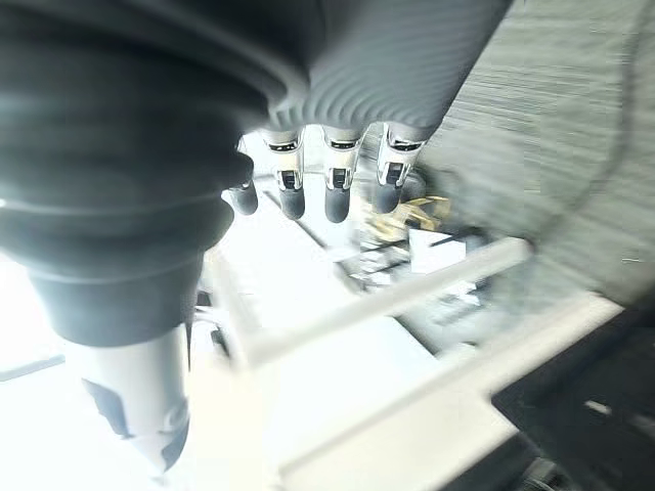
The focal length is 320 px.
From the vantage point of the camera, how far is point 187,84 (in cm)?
4.3

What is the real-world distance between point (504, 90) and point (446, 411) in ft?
2.410

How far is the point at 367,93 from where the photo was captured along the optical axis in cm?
7.8

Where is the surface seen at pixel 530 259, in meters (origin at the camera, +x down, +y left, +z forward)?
(-0.010, -0.557, 0.814)

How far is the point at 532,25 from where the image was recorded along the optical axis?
0.657 meters

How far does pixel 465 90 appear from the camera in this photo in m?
0.846

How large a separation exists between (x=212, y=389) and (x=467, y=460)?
1.398ft

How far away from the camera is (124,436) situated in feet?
0.246

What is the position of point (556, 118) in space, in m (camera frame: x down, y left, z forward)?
(-0.308, -0.520, 0.676)

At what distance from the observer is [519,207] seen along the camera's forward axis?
80.4 centimetres

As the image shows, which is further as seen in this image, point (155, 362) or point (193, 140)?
point (155, 362)

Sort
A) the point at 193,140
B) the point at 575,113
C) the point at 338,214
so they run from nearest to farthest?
the point at 193,140 < the point at 338,214 < the point at 575,113

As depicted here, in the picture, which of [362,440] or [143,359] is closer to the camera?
[143,359]

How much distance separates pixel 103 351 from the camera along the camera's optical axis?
0.208ft

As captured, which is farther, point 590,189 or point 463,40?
point 590,189

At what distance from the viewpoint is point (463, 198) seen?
94.6 centimetres

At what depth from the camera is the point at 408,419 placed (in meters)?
0.456

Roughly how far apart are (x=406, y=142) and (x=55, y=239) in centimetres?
11.5

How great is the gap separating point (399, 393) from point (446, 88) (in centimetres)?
48.5

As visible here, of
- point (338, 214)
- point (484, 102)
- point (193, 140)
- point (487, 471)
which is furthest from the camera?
point (484, 102)

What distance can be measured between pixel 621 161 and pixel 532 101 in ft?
0.721

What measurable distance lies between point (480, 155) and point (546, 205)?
21.0 centimetres

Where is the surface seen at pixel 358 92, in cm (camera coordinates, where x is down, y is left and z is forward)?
(-4.1, -1.2, 7.8)
